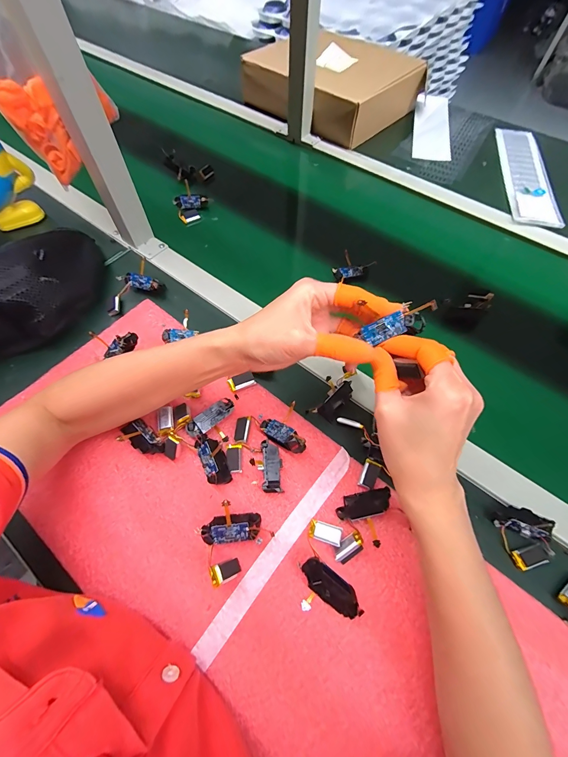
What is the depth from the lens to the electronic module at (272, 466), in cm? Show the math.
Opposite edges: (269, 441), (271, 493)
Physical size across the line of sight ≈ 5.4 cm
Size in the image = √((271 − 269)² + (493 − 441)²) = 52 px
Focal length ≈ 310 px
Distance = focal length × physical size / size in the image = 310 × 5.4 / 52 = 32.2 cm
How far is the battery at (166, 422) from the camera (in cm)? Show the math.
Opposite edges: (164, 406), (166, 434)
Physical size across the line of sight ≈ 3.2 cm
Size in the image = √((166 − 164)² + (434 − 406)²) = 28 px
Distance = focal length × physical size / size in the image = 310 × 3.2 / 28 = 35.4 cm
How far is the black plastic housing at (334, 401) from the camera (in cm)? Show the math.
Opposite edges: (350, 382), (323, 418)
Physical size across the line of sight ≈ 5.4 cm
Size in the image = √((350 − 323)² + (418 − 382)²) = 45 px
Distance = focal length × physical size / size in the image = 310 × 5.4 / 45 = 37.2 cm
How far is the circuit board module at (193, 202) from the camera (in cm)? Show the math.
Opposite edges: (173, 201), (208, 203)
Physical size across the line of sight ≈ 6.2 cm
Size in the image = √((208 − 173)² + (203 − 201)²) = 35 px
Distance = focal length × physical size / size in the image = 310 × 6.2 / 35 = 54.9 cm
